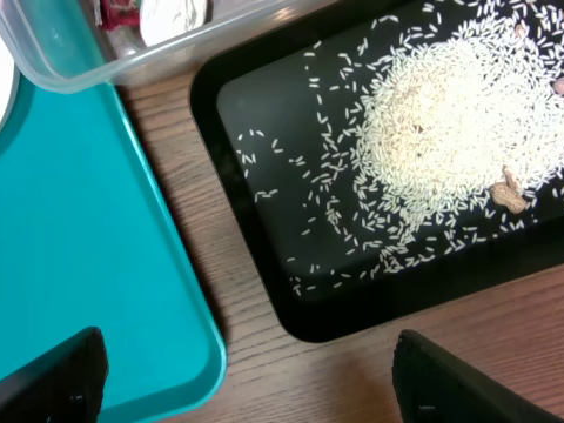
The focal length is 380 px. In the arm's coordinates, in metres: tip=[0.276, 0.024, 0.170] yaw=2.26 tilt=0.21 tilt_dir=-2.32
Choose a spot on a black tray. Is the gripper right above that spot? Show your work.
Black tray: pixel (247, 93)
Spot straight below the gripper: (256, 204)
Gap right in the picture ≈ -0.007 m
Gap up in the picture ≈ 0.075 m
Picture right, in the arm's axes = (cos(yaw), sin(yaw)) = (cos(2.26), sin(2.26)) = (-0.636, 0.772)
Picture up, in the arm's axes = (-sin(yaw), cos(yaw)) = (-0.772, -0.636)
Move = gap right * picture right + gap up * picture up = -0.007 * (-0.636, 0.772) + 0.075 * (-0.772, -0.636) = (-0.053, -0.053) m
Target = tip + move = (0.276, 0.024) + (-0.053, -0.053) = (0.223, -0.029) m
Length of the move = sqrt((-0.053)^2 + (-0.053)^2) = 0.075 m
Lined up (within 0.02 m)? 0.075 >= 0.02, so no
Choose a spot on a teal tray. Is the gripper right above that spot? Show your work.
Teal tray: pixel (31, 252)
Spot straight below the gripper: (256, 204)
Gap right in the picture ≈ -0.168 m
Gap up in the picture ≈ -0.039 m
Picture right, in the arm's axes = (cos(yaw), sin(yaw)) = (cos(2.26), sin(2.26)) = (-0.636, 0.772)
Picture up, in the arm's axes = (-sin(yaw), cos(yaw)) = (-0.772, -0.636)
Move = gap right * picture right + gap up * picture up = -0.168 * (-0.636, 0.772) + (-0.039) * (-0.772, -0.636) = (0.137, -0.105) m
Target = tip + move = (0.276, 0.024) + (0.137, -0.105) = (0.413, -0.081) m
Length of the move = sqrt(0.137^2 + (-0.105)^2) = 0.173 m
Lined up (within 0.02 m)? 0.173 >= 0.02, so no
